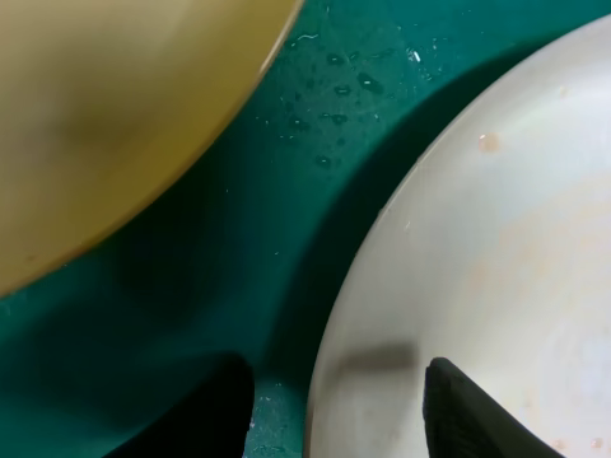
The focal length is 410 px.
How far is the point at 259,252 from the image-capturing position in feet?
0.31

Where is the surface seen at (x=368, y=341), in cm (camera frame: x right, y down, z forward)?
(1.5, 2.7, 9.9)

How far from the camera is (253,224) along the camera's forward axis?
0.304 ft

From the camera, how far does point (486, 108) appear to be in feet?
0.31

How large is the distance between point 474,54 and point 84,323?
4.17 inches

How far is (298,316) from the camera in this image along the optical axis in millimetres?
98

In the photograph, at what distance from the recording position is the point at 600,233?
4.28 inches

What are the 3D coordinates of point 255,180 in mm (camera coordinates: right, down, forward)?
(-11, -11, 91)

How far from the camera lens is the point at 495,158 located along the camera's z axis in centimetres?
9.8

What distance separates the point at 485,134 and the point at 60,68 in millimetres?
89

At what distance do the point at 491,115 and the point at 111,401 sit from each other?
0.11 meters

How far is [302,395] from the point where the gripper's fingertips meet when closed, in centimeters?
1.2

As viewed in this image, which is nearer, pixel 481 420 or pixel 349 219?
pixel 481 420

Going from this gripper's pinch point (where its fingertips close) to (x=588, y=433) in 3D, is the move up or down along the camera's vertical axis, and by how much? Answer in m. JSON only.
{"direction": "down", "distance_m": 0.029}

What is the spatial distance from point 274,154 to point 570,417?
11.6cm

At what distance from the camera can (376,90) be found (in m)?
0.09

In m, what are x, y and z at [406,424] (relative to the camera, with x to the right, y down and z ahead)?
(0.027, 0.051, 0.106)

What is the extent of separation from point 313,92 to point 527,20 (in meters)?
0.06

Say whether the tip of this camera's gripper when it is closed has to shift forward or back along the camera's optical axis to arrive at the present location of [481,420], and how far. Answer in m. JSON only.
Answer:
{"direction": "back", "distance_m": 0.032}

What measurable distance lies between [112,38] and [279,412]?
8.8 centimetres

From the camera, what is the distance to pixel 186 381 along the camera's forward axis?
0.10m

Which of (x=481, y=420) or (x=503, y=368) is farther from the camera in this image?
(x=503, y=368)

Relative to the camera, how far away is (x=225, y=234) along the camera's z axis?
0.09 m

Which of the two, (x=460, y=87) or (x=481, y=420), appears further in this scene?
(x=460, y=87)

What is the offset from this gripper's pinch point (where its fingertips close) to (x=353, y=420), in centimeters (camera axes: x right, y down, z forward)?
(0.5, 1.4, 0.7)
